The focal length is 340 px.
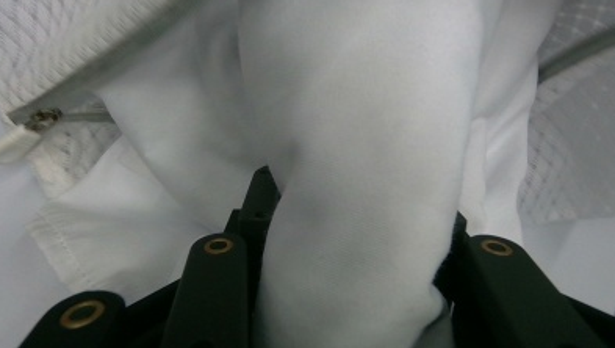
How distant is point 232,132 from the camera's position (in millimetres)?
130

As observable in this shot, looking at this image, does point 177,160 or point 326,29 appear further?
point 177,160

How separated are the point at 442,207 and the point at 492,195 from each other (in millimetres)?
93

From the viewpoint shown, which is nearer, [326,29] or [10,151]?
[326,29]

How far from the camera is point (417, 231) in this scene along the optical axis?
0.06 metres

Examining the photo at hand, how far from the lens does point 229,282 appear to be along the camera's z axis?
6.4 centimetres

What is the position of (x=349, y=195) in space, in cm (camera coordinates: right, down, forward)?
(0.8, 0.4, 6.5)

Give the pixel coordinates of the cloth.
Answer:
[366, 176]

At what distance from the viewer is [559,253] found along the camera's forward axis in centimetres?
15.7

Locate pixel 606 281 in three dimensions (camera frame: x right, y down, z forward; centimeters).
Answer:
(13.7, 4.9, 15.6)

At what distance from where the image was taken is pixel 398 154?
0.209 feet

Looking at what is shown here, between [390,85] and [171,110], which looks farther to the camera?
[171,110]

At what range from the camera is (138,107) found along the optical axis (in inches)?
5.23

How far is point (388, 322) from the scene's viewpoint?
63mm

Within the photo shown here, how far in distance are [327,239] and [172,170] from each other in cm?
8.7

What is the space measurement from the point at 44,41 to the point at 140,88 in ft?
0.12

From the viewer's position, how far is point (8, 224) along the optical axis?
0.448 ft
